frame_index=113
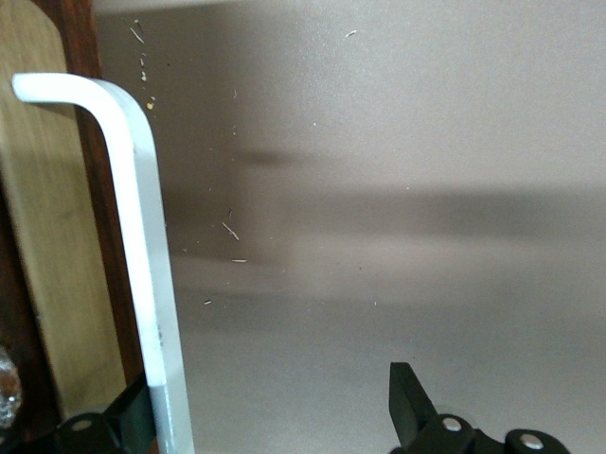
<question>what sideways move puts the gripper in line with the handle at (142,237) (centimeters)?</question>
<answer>Close to 4 centimeters to the left.</answer>
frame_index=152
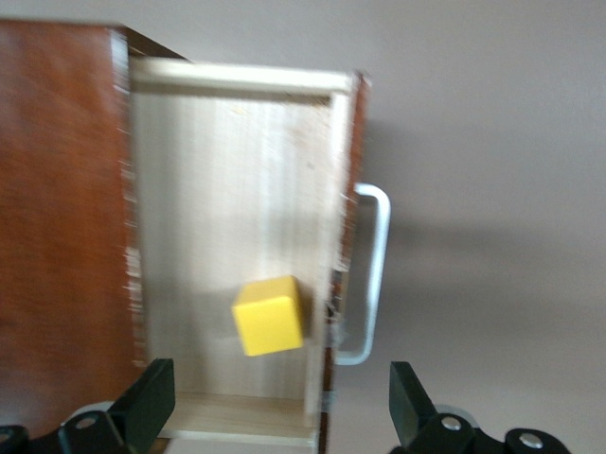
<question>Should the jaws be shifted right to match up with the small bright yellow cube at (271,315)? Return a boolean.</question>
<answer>false</answer>
